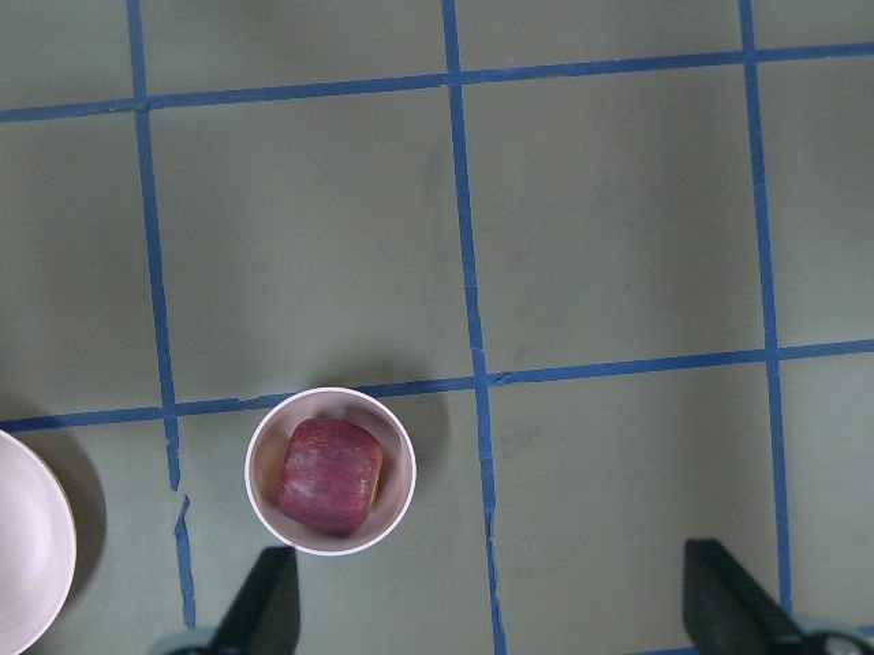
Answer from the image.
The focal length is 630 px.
The real width of the bowl at [350, 405] is roughly 0.120m.
The apple is approximately 0.067m in width.
The bowl at [350, 405] lies at roughly 0.476m from the camera.
